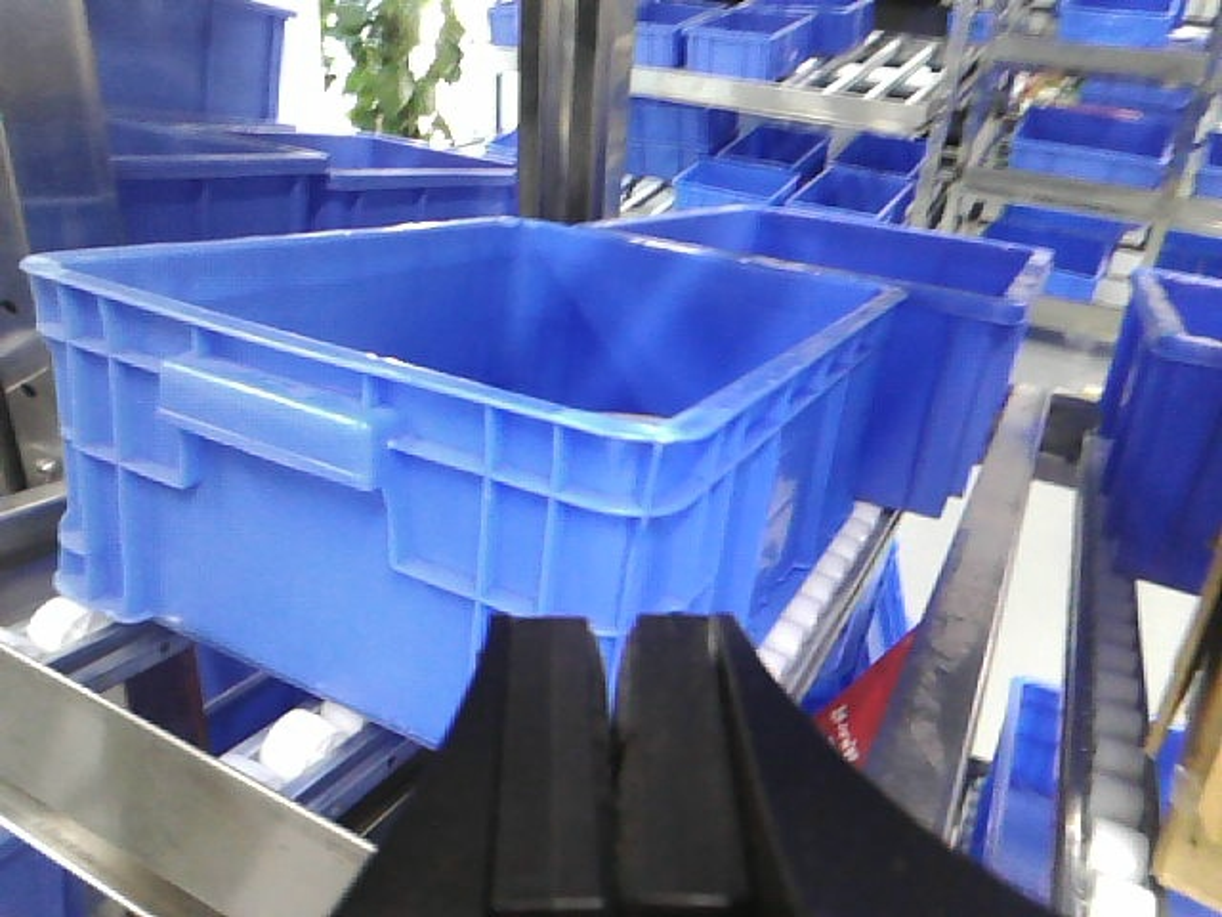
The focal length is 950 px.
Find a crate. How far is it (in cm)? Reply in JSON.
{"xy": [430, 428], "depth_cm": 35.1}
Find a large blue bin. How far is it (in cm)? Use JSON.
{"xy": [1165, 377], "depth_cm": 63.1}
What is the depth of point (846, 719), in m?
0.88
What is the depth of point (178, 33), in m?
1.18
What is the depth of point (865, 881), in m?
0.07
